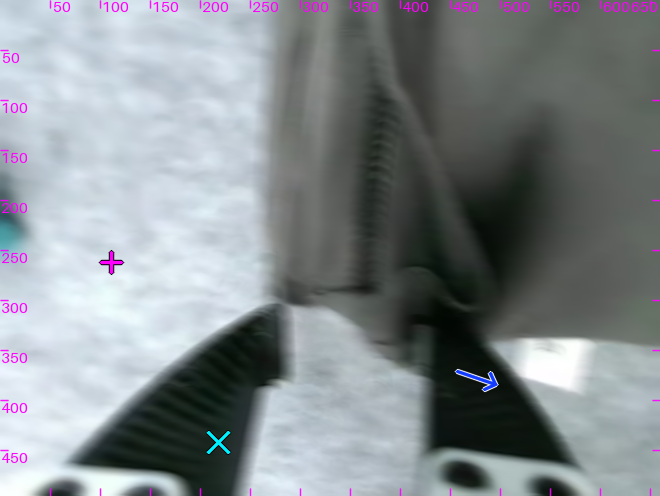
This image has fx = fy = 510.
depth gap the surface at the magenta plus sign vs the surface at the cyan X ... 5.0 cm
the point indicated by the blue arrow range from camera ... 9.8 cm
